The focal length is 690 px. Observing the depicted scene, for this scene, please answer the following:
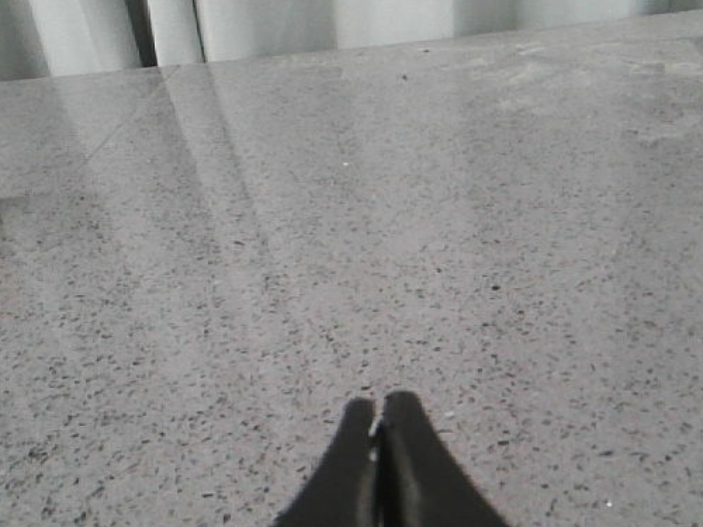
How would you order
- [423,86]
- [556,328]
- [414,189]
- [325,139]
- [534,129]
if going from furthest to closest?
[423,86], [325,139], [534,129], [414,189], [556,328]

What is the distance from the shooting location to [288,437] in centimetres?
21.6

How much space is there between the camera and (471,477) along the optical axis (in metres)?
0.19

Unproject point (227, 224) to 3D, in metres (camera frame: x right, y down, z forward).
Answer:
(-0.062, -0.020, 0.350)

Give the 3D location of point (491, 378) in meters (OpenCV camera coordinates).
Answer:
(0.046, 0.038, 0.227)

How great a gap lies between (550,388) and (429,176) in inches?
6.95

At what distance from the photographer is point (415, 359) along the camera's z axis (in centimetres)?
24.0

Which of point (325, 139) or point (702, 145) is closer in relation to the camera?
point (702, 145)

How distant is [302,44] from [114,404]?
483mm

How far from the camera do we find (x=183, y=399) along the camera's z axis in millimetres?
237

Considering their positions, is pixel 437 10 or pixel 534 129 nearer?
pixel 534 129

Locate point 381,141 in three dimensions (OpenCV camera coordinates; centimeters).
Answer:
(1.9, -7.5, 42.6)

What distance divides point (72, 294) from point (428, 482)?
26.0cm

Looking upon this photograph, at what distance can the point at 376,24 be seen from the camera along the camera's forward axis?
638mm

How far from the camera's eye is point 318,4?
2.076 ft

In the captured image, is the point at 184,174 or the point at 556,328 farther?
the point at 184,174

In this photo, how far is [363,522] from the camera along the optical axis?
77mm

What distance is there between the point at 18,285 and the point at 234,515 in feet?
0.60

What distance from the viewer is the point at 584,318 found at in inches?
9.77

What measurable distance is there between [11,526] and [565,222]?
0.24 metres

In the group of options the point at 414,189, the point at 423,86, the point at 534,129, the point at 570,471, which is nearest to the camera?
the point at 570,471

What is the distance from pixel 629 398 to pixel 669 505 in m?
0.04

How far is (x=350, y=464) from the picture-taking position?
3.52 inches
